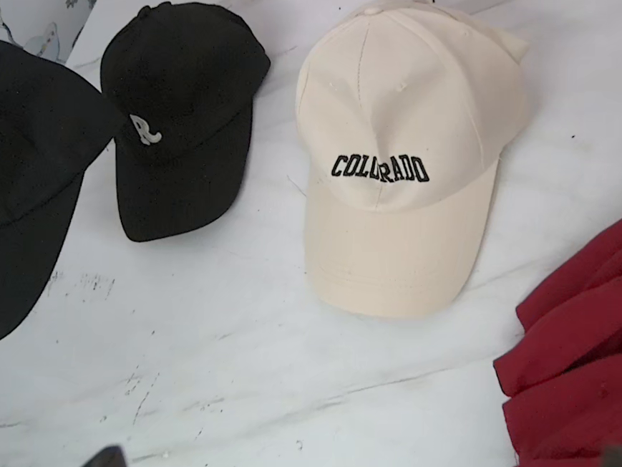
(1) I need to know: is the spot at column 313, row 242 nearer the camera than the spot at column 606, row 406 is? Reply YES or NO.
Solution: NO
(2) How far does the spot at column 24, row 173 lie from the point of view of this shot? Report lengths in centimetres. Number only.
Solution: 37.4
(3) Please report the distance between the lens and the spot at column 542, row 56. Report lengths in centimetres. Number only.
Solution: 39.3
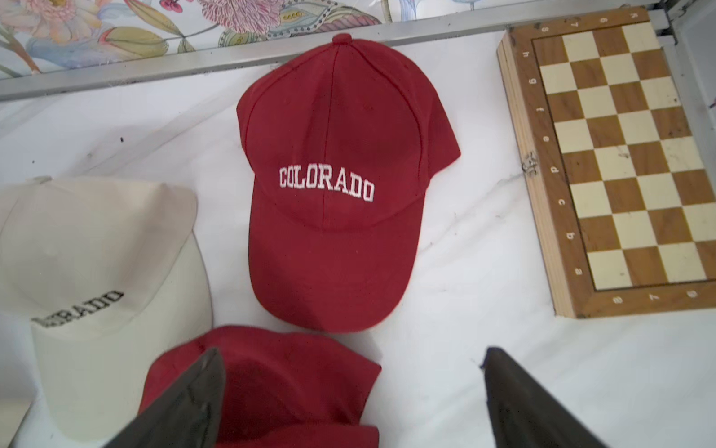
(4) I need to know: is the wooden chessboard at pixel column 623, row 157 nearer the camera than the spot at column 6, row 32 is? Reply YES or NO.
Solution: YES
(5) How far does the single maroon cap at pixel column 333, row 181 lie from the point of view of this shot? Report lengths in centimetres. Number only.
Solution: 22.7
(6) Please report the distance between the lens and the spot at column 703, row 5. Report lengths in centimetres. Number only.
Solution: 29.3
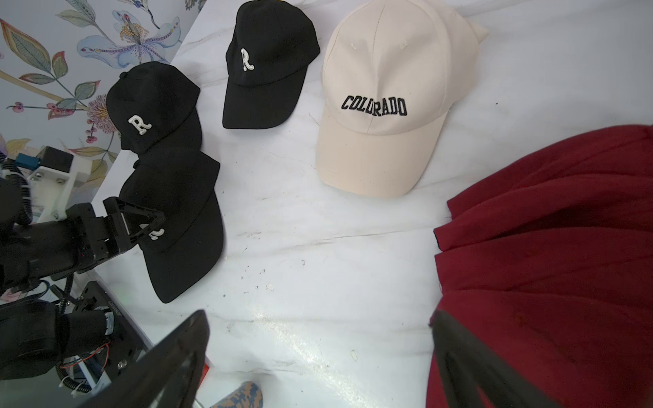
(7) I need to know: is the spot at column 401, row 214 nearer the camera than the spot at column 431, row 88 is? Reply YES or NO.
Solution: NO
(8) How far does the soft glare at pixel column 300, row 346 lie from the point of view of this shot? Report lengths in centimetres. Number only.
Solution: 29.8
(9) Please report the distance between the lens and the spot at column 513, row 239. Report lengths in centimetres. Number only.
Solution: 18.6
